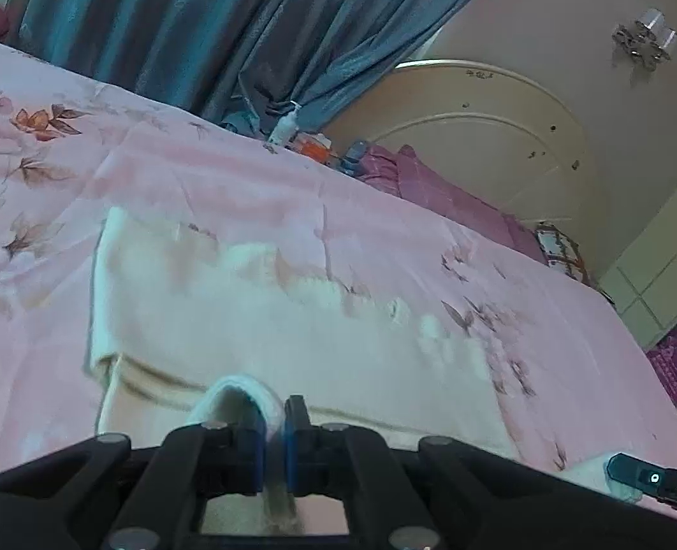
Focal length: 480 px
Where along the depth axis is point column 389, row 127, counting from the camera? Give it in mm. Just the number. 1804
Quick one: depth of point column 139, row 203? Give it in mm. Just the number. 385
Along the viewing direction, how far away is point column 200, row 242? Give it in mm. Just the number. 390
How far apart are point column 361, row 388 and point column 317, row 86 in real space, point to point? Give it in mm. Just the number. 1460
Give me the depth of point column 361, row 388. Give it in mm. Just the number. 369
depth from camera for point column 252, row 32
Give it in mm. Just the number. 1417
